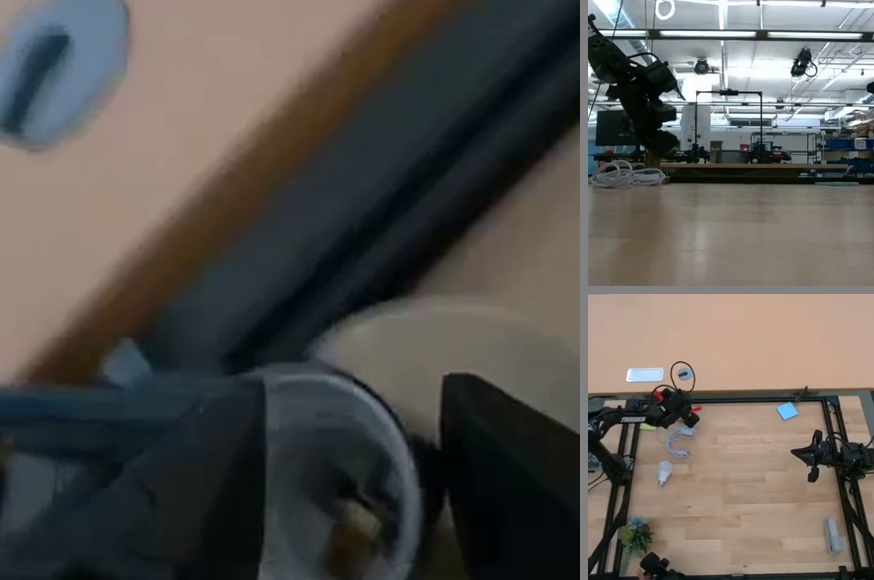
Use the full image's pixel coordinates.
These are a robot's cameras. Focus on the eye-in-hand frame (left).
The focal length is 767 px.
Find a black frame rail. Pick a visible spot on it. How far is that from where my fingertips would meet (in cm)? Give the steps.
Where the fingertips would meet: at (355, 410), depth ≈ 11.0 cm
Black frame rail: at (514, 107), depth ≈ 17.0 cm
Forward = object depth − fingertip depth = 17.0 − 11.0 = 6.0 cm
Right of the fingertips ≈ 4.1 cm
Down from the fingertips ≈ -5.7 cm
Straight-line distance = √(forward² + right² + down²) = √(6.0² + 4.1² + (-5.7)²) = 9.2 cm
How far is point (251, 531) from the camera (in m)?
0.089
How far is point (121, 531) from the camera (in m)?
0.063
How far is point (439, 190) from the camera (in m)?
0.174
